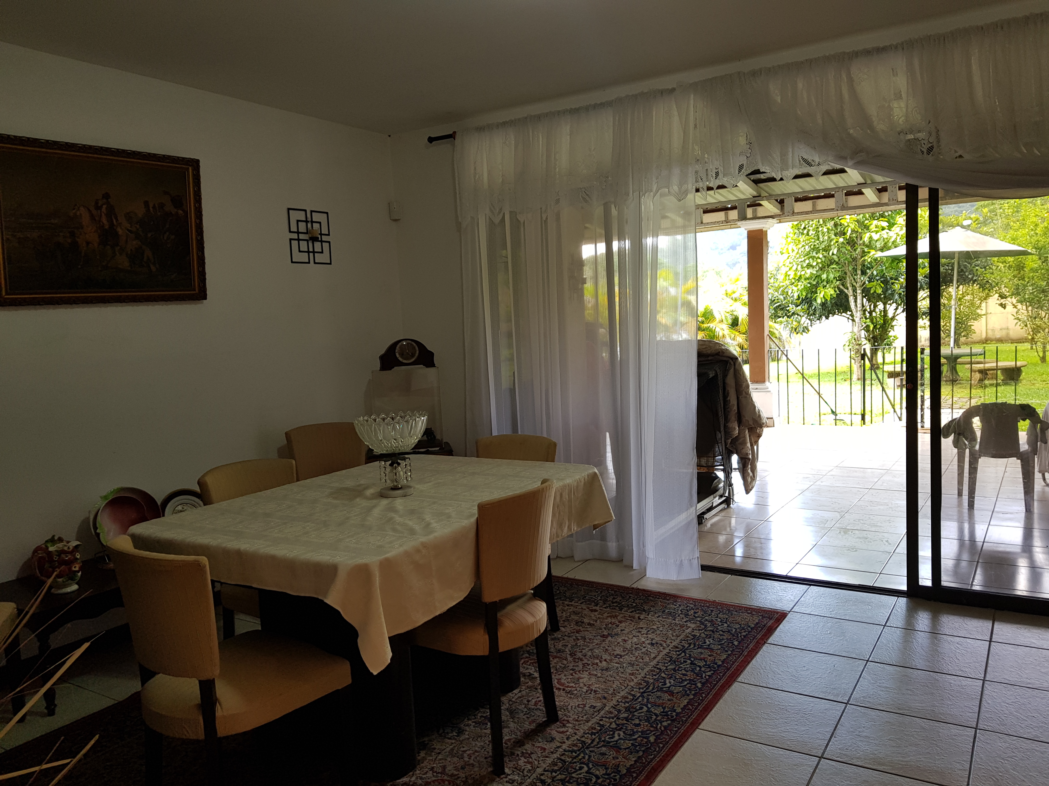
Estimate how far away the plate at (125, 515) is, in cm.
355.6
